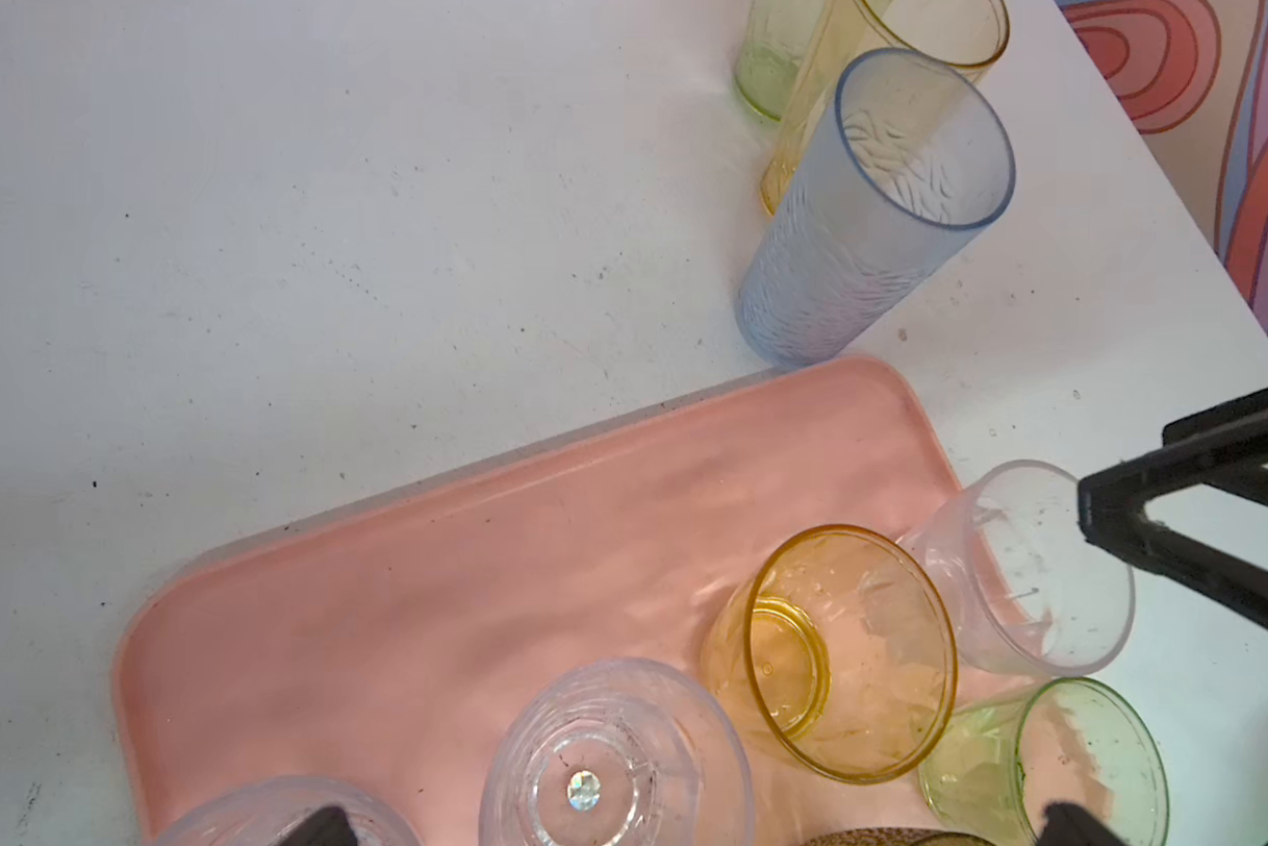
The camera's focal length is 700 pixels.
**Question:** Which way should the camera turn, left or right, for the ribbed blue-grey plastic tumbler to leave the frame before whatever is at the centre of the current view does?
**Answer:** Left.

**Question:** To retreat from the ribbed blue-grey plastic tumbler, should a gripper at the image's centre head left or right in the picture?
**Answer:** Left.

